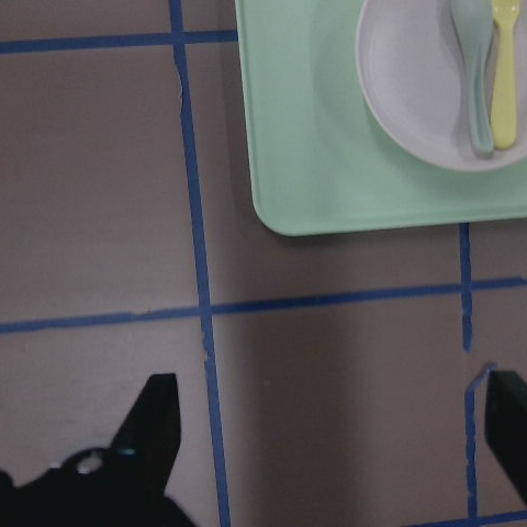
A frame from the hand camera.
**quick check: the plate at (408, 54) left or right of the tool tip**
I'm going with right.

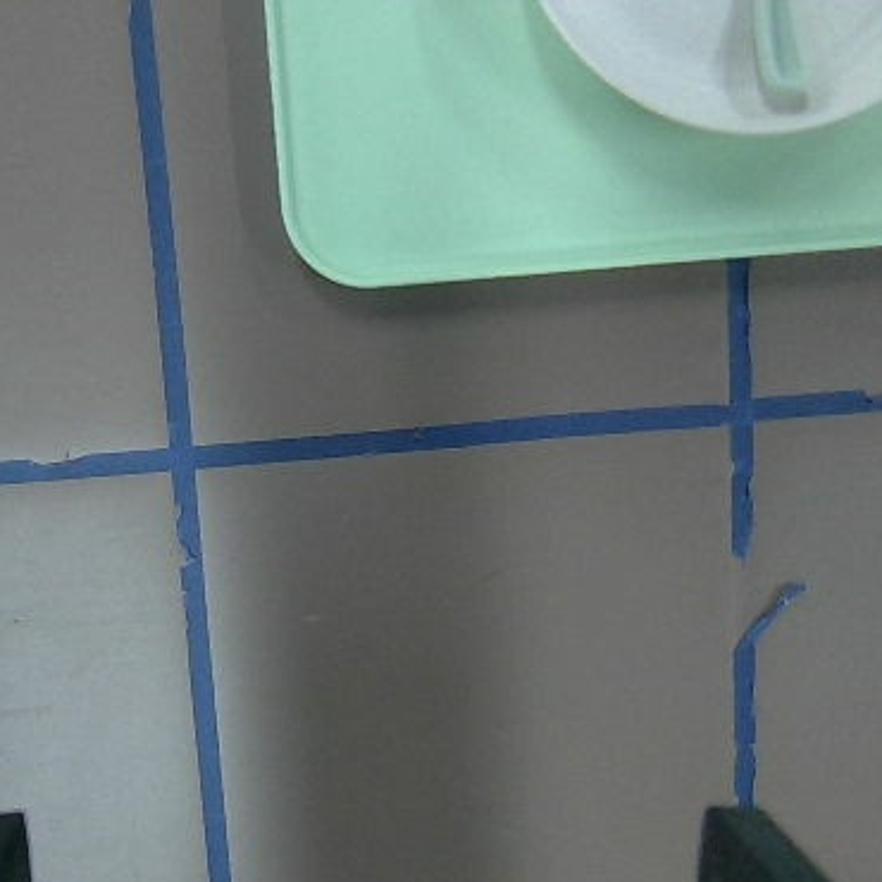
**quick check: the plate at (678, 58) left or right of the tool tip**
I'm going with right.

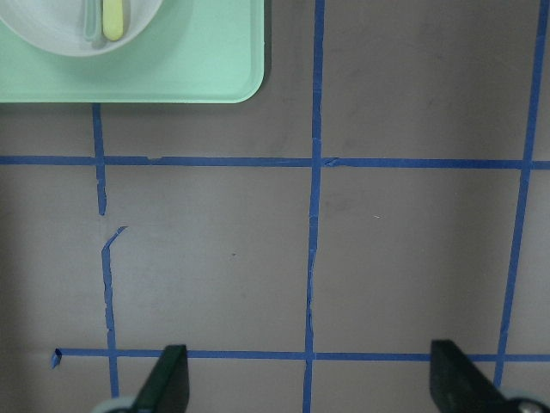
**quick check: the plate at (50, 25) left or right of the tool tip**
I'm going with left.

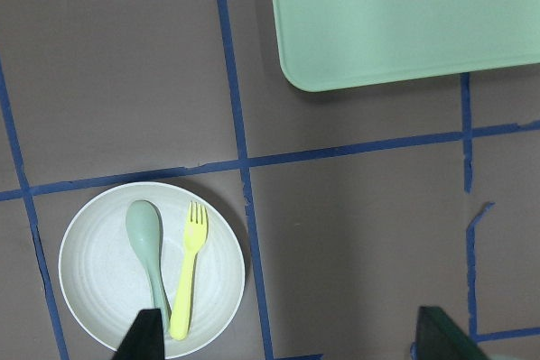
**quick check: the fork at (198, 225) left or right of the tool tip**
I'm going with left.

